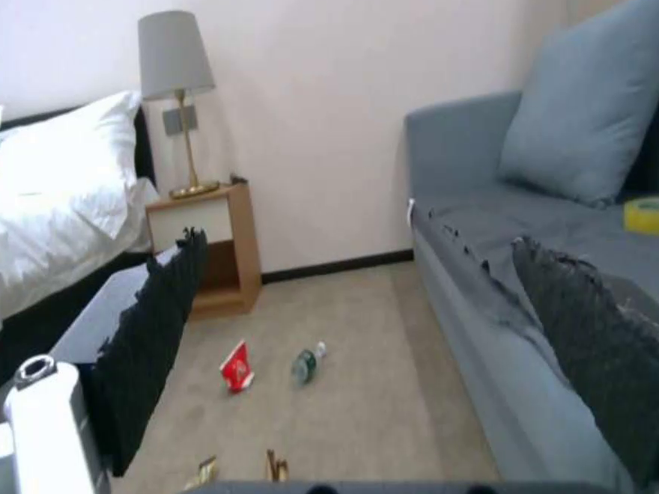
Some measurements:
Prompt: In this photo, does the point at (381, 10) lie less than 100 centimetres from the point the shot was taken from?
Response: No.

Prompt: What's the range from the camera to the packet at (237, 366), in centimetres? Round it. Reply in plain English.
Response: From where the picture was taken, the packet at (237, 366) is about 121 centimetres away.

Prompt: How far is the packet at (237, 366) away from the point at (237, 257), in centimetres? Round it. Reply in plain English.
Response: The straight-line distance between the packet at (237, 366) and the point at (237, 257) is 54 centimetres.

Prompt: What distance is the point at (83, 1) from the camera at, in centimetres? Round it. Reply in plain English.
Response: Looking through the camera, the point at (83, 1) is about 181 centimetres away.

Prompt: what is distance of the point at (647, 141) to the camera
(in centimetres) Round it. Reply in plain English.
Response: Seen from the camera, the point at (647, 141) lies at a depth of 112 centimetres.

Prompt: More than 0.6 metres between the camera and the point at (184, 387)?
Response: Yes.

